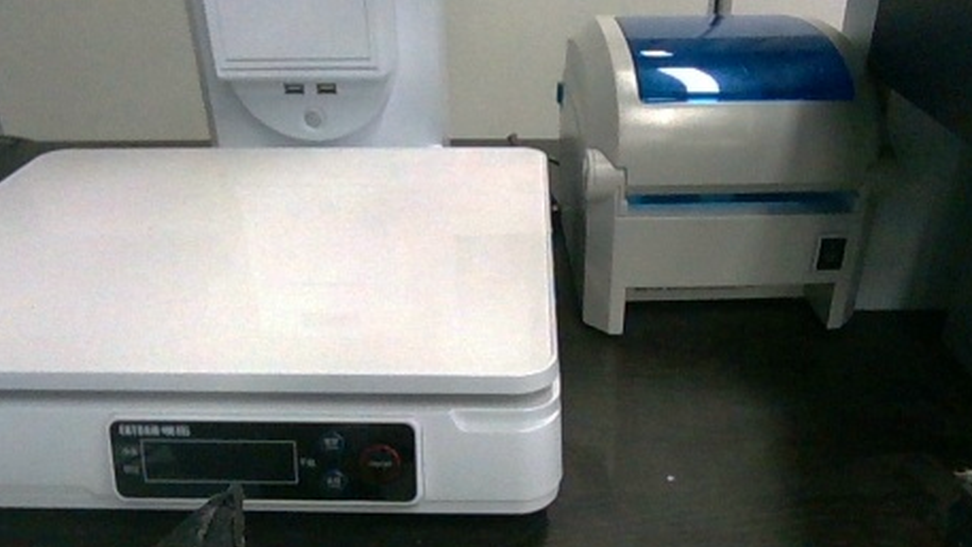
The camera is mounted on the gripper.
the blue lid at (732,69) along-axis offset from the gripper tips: 42.5 centimetres
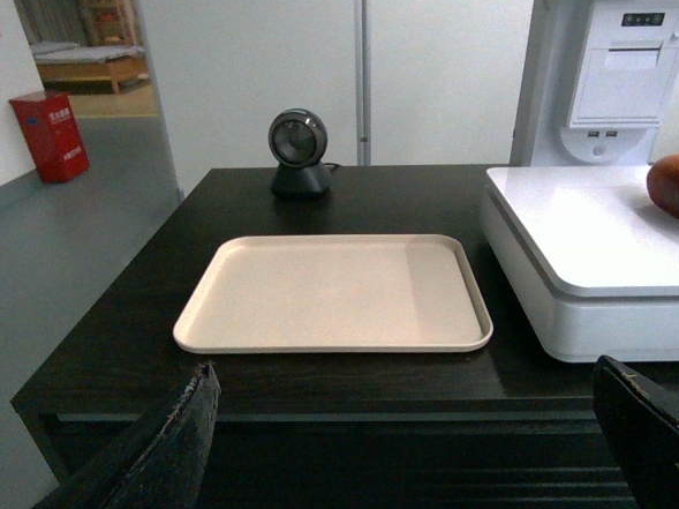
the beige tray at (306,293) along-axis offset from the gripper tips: 35.2 centimetres
